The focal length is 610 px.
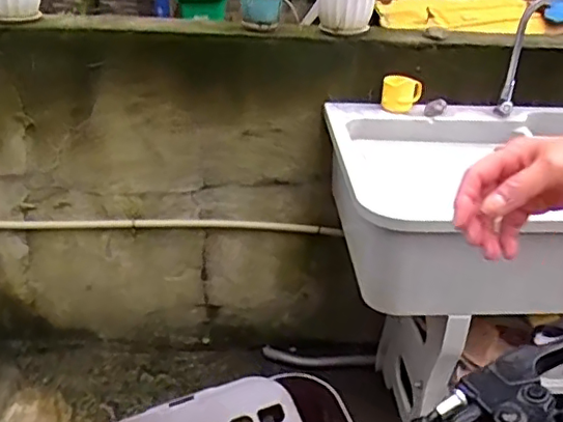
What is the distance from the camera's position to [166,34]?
1.532 metres

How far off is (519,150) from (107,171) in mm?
1368

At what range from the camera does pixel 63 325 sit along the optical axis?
1888 mm

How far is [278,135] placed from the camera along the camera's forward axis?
1.693 metres

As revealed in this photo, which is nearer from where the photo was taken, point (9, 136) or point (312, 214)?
point (9, 136)

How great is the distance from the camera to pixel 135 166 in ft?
5.488

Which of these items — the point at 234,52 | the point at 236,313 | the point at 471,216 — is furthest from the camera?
the point at 236,313

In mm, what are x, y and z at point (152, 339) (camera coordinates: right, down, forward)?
(-408, 408, 1966)

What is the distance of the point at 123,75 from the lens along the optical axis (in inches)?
61.32

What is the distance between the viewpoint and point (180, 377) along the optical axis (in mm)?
1863

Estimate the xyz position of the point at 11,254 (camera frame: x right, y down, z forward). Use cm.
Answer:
(-76.1, 12.3, 176.0)

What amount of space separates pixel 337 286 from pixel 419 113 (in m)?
0.639

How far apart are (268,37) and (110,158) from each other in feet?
1.723

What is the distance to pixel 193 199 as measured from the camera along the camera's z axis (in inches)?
69.16

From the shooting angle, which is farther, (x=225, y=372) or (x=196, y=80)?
(x=225, y=372)

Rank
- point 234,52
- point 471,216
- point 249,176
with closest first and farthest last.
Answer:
point 471,216 → point 234,52 → point 249,176

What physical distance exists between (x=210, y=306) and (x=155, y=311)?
0.565 ft

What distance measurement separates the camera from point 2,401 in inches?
69.85

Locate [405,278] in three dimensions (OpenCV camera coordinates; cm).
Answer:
(23.9, 13.0, 117.5)

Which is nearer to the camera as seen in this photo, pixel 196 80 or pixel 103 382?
pixel 196 80

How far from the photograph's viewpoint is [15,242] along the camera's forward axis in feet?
5.728

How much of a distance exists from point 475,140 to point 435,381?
0.664 m

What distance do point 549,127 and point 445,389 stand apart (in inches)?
34.67
